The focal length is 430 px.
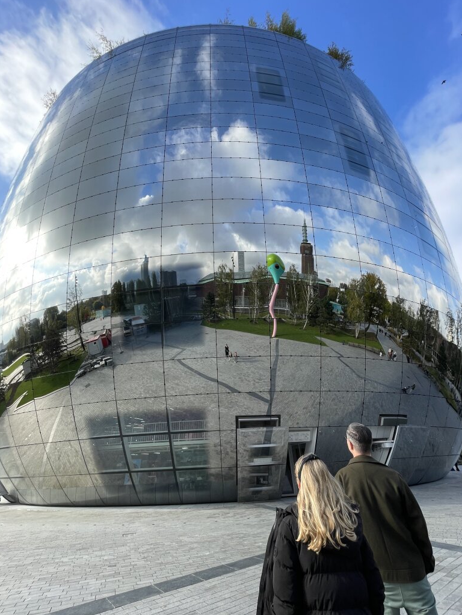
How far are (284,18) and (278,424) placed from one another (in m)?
16.8

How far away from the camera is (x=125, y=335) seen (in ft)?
35.0

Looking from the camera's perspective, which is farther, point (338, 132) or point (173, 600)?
point (338, 132)

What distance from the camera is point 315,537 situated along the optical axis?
7.63 feet

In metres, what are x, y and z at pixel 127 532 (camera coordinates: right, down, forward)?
(-1.99, 4.34, 8.18)

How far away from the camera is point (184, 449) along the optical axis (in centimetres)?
1034

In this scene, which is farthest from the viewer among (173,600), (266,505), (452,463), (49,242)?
(452,463)

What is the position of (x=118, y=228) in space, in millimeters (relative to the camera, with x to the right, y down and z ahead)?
(-3003, -2114, 11342)

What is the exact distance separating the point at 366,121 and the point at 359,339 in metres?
8.46

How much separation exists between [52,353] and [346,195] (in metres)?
9.21

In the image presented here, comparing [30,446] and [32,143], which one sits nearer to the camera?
[30,446]

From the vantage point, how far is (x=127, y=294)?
10774 millimetres

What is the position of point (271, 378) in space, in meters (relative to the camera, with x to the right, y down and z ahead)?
(1.00, 1.74, 10.42)

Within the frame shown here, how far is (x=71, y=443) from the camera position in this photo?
10.9 metres

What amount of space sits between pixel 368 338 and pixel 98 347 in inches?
275

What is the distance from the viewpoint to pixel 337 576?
2.33 m

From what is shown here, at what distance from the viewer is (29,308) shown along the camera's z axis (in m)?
11.9

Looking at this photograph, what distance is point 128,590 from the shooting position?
5098 millimetres

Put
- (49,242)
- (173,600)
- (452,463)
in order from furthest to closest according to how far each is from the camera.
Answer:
(452,463) > (49,242) > (173,600)

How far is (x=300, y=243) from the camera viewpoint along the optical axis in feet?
36.5

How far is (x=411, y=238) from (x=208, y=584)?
11307 millimetres

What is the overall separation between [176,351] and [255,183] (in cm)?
503

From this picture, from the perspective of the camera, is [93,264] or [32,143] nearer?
[93,264]
